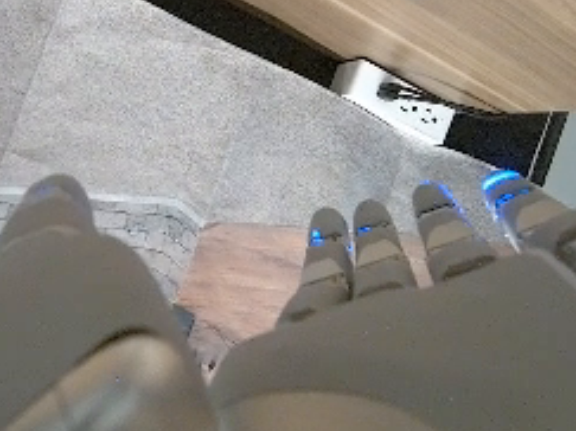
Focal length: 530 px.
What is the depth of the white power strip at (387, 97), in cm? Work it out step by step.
Actual size: about 14.6 cm
Edge pixels: (338, 73), (446, 127)
Size in pixels = sqrt((446 - 338)^2 + (127 - 73)^2) = 121 px
Distance from the camera = focal length * actual size / size in pixels = 530 * 14.6 / 121 = 64.0 cm
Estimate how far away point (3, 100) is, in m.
0.55
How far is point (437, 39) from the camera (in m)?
0.48
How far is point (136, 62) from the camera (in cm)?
57.9
